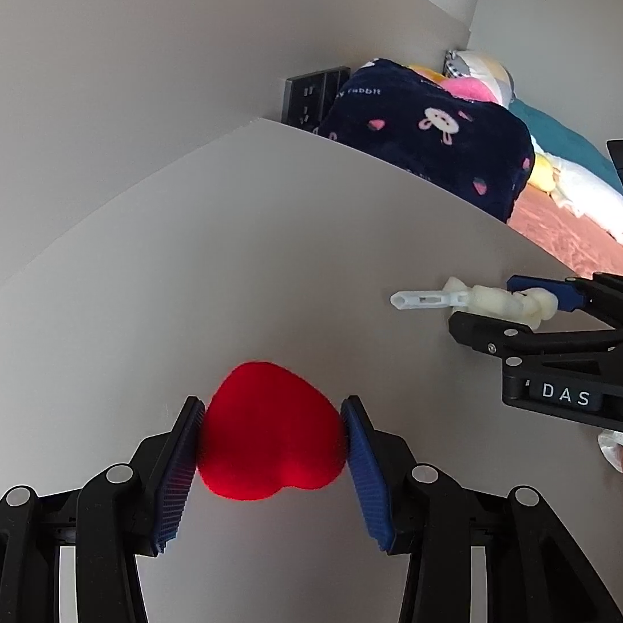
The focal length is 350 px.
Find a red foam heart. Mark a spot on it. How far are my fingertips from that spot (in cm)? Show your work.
Where the fingertips would meet: pixel (274, 420), depth ≈ 13.1 cm
Red foam heart: pixel (271, 434), depth ≈ 9.7 cm
Ahead = object depth − fingertip depth = 9.7 − 13.1 = -3.4 cm
Right of the fingertips ≈ -0.1 cm
Down from the fingertips ≈ -0.5 cm
Straight-line distance = √(ahead² + right² + down²) = √((-3.4)² + (-0.1)² + (-0.5)²) = 3.4 cm
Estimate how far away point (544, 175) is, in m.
0.92
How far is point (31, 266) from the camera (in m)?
0.18
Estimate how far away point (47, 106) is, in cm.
13.9
